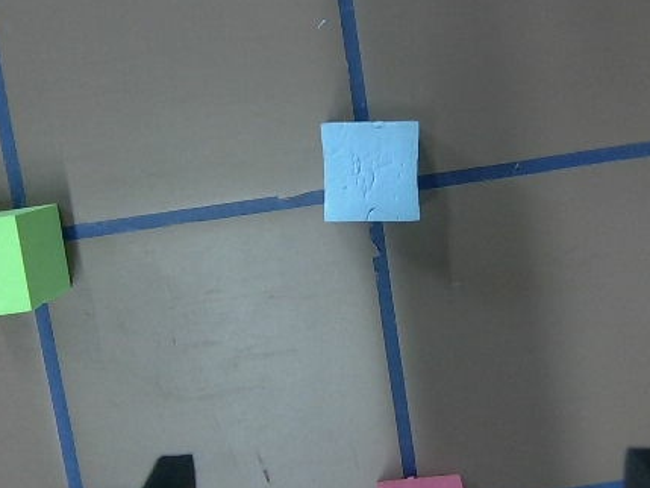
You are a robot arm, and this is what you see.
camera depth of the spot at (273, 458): 50.9 cm
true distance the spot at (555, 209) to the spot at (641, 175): 6.2 cm
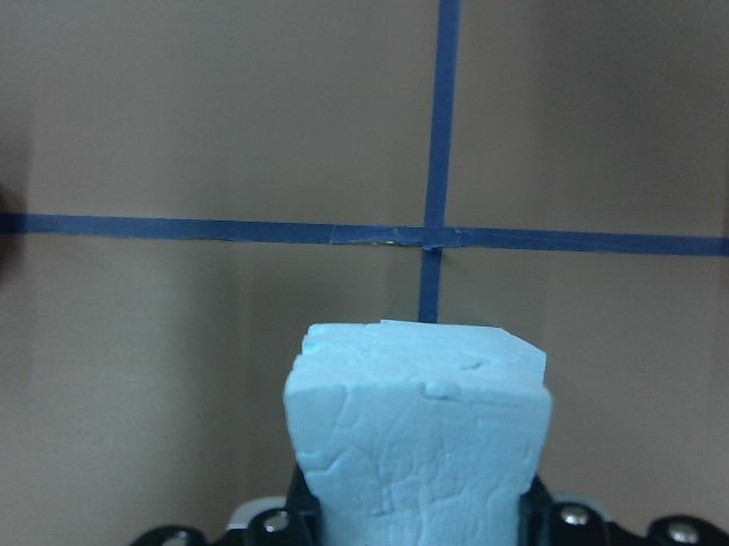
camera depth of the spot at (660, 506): 27.8 cm
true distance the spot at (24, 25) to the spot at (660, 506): 38.9 cm
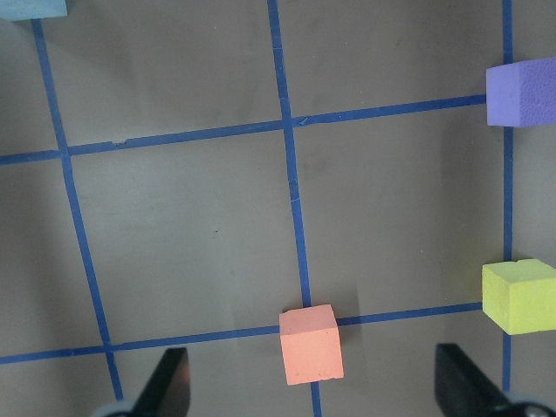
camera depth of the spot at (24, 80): 42.4 cm
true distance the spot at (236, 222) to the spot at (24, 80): 26.7 cm
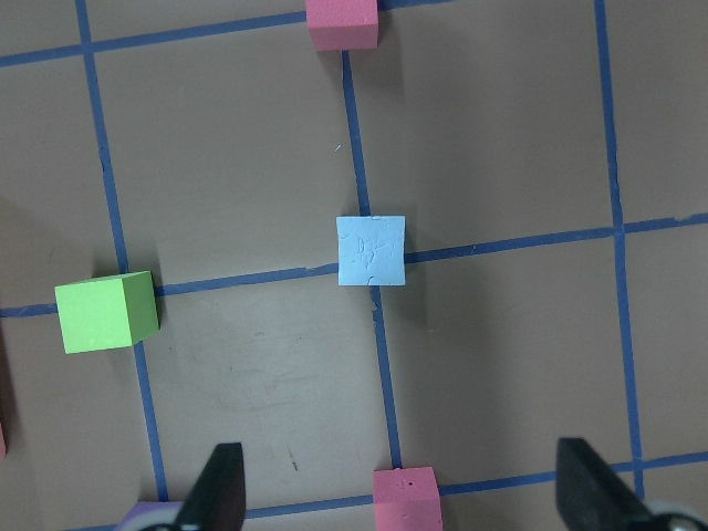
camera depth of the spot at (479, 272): 49.4 cm
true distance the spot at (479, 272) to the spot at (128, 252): 33.9 cm
